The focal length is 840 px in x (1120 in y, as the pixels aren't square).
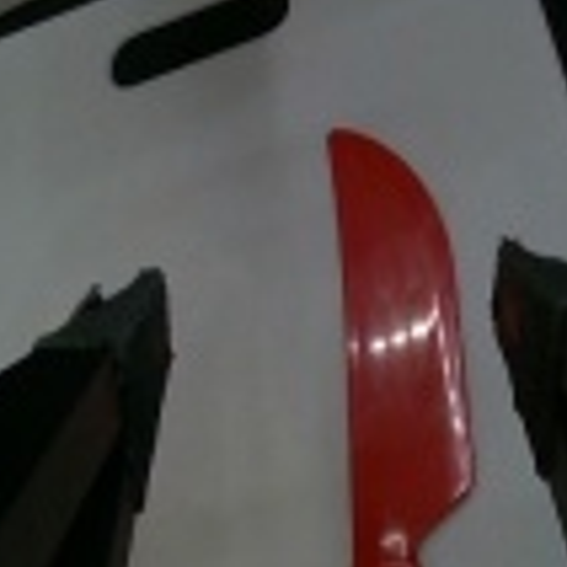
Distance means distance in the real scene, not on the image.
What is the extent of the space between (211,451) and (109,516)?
176 millimetres

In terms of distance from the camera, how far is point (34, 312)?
33.2 centimetres

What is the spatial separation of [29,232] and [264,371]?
0.381 ft

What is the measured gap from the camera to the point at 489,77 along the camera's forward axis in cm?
32.4

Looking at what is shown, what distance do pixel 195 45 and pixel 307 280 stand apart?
10.7 cm

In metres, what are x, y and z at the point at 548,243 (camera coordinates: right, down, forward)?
(0.093, -0.011, 0.293)

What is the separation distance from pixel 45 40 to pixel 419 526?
24.3cm

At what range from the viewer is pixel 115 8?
38.7cm

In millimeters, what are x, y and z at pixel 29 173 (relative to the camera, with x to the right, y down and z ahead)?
(-109, -36, 361)

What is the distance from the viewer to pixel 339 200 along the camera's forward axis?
1.035 ft

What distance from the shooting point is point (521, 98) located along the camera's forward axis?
31.7cm

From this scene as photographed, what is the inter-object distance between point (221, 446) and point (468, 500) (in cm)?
8.4

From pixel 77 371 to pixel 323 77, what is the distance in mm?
251

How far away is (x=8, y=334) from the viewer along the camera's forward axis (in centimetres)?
33.2

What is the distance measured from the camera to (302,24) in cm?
35.7

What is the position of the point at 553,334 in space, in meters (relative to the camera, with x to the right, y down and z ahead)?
(0.038, 0.005, 0.120)

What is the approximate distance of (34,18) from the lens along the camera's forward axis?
396 mm

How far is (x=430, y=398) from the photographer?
27.8 centimetres
